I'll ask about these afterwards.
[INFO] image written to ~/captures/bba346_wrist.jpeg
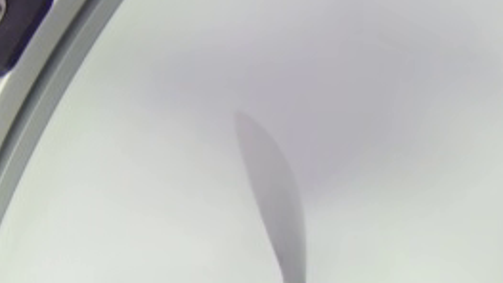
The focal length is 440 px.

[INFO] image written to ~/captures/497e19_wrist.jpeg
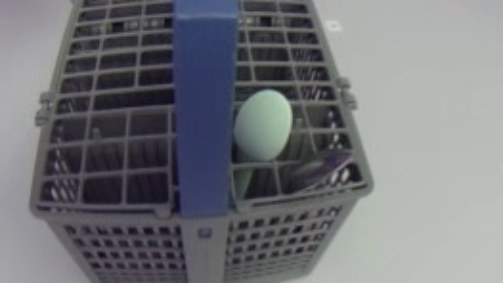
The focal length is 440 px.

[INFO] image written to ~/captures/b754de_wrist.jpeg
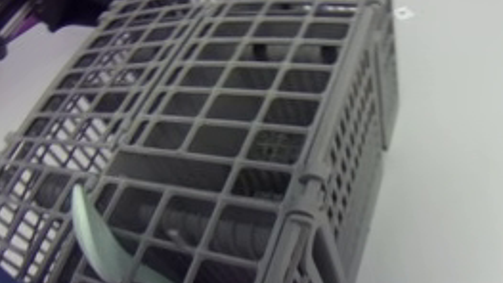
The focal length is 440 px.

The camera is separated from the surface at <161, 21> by 19.3 cm.
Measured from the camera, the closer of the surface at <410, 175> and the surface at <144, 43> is the surface at <144, 43>.
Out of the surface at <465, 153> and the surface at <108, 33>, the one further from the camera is the surface at <465, 153>.
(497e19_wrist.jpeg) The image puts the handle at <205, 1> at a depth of 10.5 cm.
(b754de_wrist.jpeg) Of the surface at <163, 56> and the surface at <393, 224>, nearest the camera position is the surface at <163, 56>.
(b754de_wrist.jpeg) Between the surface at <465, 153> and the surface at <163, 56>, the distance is 18.5 cm.
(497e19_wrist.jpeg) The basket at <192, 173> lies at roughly 14.6 cm from the camera.
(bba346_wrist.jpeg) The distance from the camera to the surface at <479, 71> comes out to 16.6 cm.
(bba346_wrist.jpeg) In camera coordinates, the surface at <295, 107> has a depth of 16.8 cm.
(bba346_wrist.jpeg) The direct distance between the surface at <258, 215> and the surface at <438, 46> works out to 10.2 cm.
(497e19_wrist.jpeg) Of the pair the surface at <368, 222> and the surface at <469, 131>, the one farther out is the surface at <469, 131>.
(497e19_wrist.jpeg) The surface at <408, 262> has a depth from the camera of 29.1 cm.
